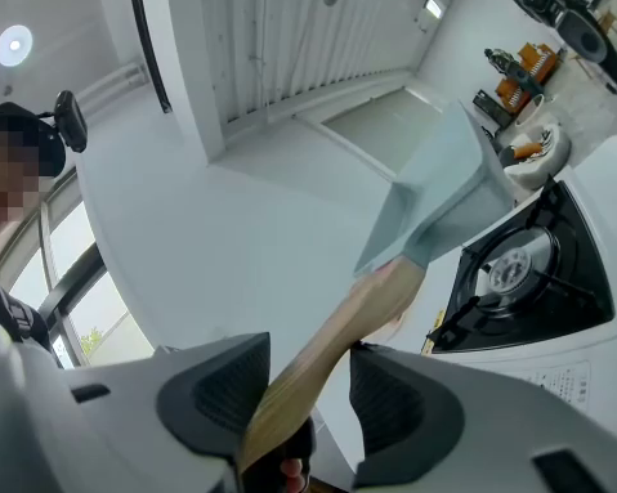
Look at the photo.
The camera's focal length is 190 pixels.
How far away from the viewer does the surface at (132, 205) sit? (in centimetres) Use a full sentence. Relative to the camera, the surface at (132, 205) sits at a depth of 128.1 cm.
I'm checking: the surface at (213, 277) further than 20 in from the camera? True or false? True.
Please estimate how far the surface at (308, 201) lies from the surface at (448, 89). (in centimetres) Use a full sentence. A straight line from the surface at (308, 201) to the surface at (448, 89) would be 535.0 cm long.
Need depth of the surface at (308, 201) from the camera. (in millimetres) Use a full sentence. Looking through the camera, the surface at (308, 201) is about 1542 mm away.
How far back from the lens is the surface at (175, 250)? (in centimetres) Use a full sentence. Along the camera's viewing axis, the surface at (175, 250) is 121.6 cm out.
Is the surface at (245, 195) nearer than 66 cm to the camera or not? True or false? False.
